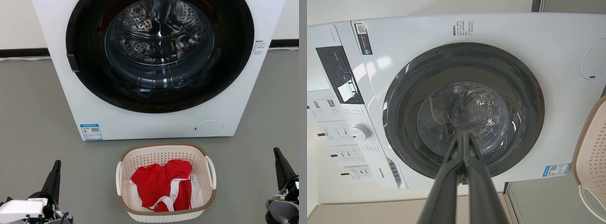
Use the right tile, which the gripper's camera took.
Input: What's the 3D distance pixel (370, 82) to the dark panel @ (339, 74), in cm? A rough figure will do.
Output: Roughly 8 cm.
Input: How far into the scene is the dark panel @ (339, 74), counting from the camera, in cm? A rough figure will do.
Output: About 41 cm.
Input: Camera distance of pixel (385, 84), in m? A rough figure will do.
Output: 0.41 m or so.
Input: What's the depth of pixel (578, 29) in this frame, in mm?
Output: About 335 mm.
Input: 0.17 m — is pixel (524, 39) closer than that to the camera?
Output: Nope
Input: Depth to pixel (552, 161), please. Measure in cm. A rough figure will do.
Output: Pixel (552, 161) sits about 56 cm away.
